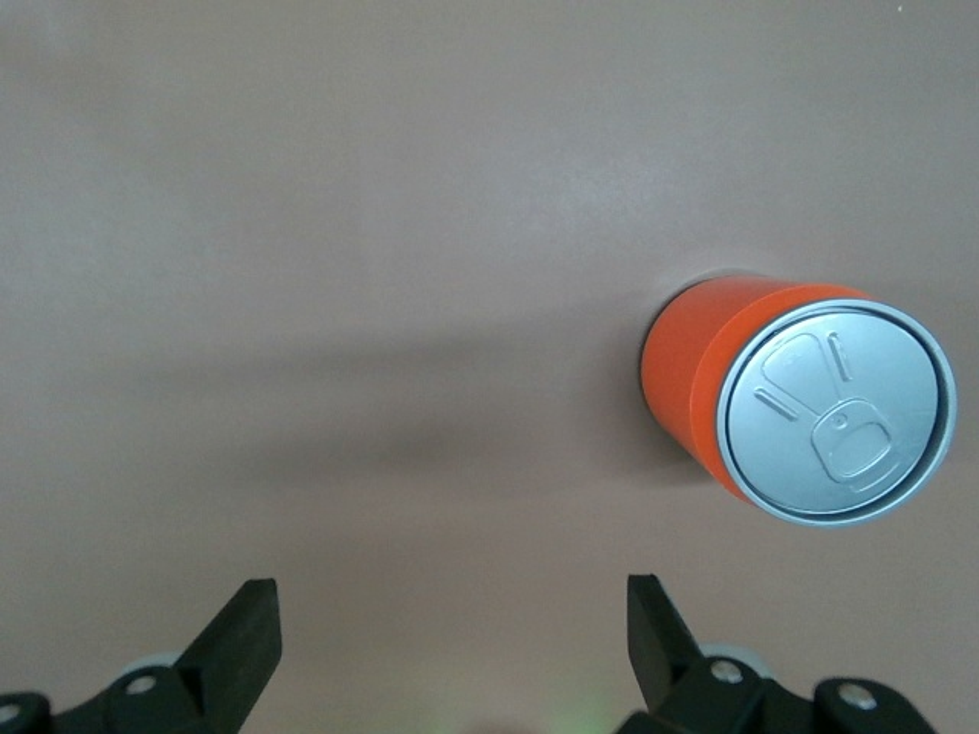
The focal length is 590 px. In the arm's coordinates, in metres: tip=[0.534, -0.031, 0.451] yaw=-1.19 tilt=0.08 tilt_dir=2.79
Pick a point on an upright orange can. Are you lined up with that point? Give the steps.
Upright orange can: at (796, 407)
Spot straight below the gripper: (501, 350)
Error right in the picture ≈ 0.210 m
Error up in the picture ≈ -0.012 m
Picture right, in the arm's axes = (cos(yaw), sin(yaw)) = (cos(-1.19), sin(-1.19)) = (0.372, -0.928)
Picture up, in the arm's axes = (-sin(yaw), cos(yaw)) = (0.928, 0.372)
Move = error right × picture right + error up × picture up = 0.210 × (0.372, -0.928) + (-0.012) × (0.928, 0.372) = (0.067, -0.199) m
Target = tip + move = (0.534, -0.031) + (0.067, -0.199) = (0.601, -0.230) m
Length of the move = √(0.067² + (-0.199)²) = 0.210 m
Lined up (within 0.02 m)? 0.210 ≥ 0.02, so no
